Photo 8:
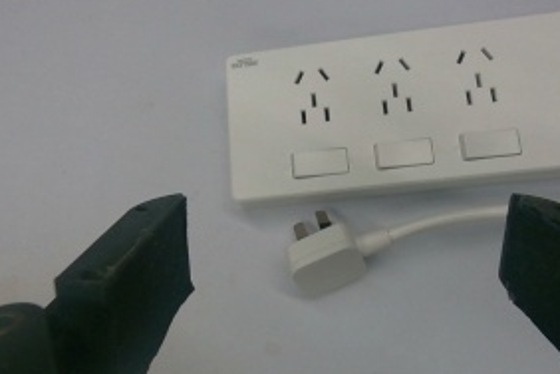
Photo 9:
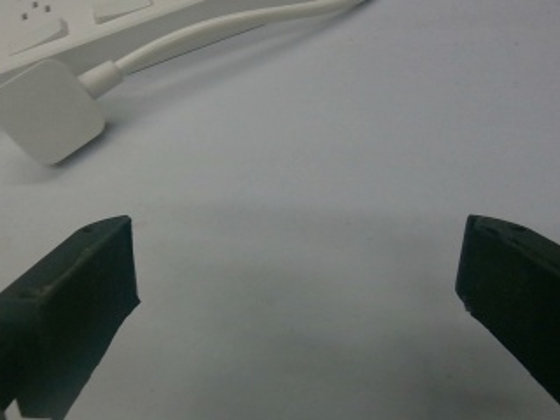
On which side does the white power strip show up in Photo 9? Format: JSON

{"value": "left"}

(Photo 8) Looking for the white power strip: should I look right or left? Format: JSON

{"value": "right"}

